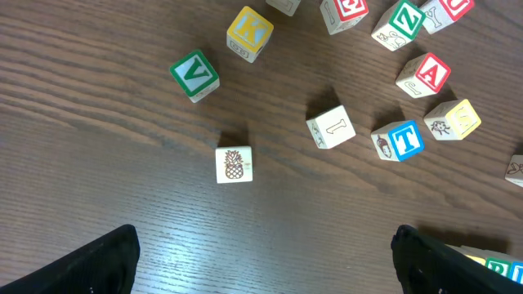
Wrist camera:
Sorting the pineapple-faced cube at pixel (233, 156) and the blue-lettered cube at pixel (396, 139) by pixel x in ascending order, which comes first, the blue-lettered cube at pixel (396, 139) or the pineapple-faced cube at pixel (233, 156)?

the pineapple-faced cube

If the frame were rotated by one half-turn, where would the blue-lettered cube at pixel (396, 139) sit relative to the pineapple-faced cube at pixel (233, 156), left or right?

left

